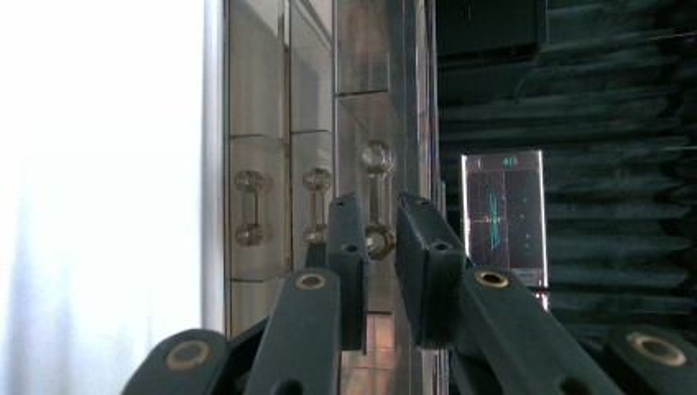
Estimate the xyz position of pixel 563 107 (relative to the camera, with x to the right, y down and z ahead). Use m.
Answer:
(1.107, -0.460, 1.826)

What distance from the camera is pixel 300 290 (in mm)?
67

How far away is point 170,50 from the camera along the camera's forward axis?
0.15 meters

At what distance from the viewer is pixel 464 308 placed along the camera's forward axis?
0.07 m

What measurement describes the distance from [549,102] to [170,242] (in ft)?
6.86

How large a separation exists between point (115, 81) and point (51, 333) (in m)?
0.08

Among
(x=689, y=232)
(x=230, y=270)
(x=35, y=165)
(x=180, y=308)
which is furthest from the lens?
(x=689, y=232)

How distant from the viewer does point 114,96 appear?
0.400 feet

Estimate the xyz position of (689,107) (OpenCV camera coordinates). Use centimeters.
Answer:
(166.7, -43.6, 173.5)

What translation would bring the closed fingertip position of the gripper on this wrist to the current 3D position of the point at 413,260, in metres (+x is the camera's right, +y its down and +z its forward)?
(0.007, 0.009, -0.027)

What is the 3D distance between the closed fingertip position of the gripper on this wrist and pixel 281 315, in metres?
0.06

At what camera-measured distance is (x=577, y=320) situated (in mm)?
1812

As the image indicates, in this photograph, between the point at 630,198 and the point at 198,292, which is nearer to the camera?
the point at 198,292

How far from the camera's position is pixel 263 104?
17.4cm

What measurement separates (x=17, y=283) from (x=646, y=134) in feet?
7.60

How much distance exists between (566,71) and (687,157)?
706 millimetres

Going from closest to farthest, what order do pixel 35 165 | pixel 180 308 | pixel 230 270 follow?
pixel 35 165 < pixel 180 308 < pixel 230 270

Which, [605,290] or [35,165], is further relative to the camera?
[605,290]

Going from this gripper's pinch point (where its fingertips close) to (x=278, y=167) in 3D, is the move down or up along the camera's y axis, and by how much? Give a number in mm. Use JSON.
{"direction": "up", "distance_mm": 21}

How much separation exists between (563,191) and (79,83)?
208.4cm

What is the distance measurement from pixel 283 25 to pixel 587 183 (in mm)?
2055

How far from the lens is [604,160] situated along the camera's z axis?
1792mm

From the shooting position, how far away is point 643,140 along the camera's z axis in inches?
69.42

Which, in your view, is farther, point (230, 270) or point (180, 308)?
point (230, 270)

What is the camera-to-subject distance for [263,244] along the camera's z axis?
0.562 feet

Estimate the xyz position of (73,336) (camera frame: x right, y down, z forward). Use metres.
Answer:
(-0.083, 0.042, 0.107)

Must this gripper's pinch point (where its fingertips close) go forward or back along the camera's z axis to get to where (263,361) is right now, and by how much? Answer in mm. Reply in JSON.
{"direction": "back", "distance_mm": 62}
